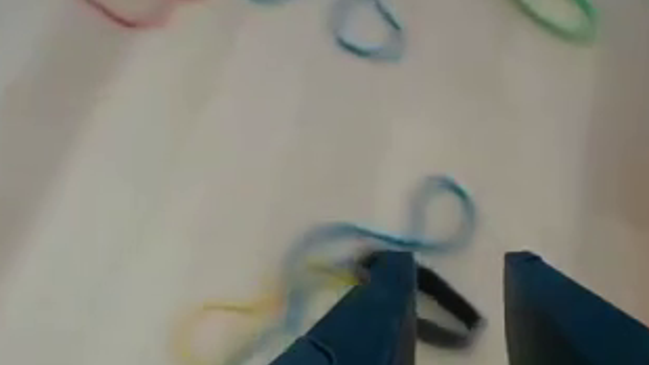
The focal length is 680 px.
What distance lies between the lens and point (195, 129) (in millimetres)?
329

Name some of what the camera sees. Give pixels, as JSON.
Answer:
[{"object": "blue band", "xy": [403, 240]}, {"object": "dark band", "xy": [438, 313]}]

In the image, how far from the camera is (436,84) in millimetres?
343

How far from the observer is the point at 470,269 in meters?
0.298

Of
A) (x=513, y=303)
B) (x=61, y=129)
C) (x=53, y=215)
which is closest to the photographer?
(x=513, y=303)

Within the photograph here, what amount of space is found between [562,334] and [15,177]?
293mm

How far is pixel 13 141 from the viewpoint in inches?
12.80

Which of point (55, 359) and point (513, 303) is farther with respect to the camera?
point (55, 359)

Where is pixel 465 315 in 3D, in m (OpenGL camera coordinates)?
(0.058, -0.054, -0.276)

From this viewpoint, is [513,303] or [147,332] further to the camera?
[147,332]

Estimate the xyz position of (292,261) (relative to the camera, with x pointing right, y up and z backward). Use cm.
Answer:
(-1.4, -3.4, -30.0)

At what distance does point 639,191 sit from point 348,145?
0.142 m

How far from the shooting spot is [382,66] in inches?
13.70

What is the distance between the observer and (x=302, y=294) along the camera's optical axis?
293mm

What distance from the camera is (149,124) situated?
33.0 centimetres

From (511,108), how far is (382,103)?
6.6 cm

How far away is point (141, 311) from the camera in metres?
0.289

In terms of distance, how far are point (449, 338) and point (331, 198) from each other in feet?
0.271
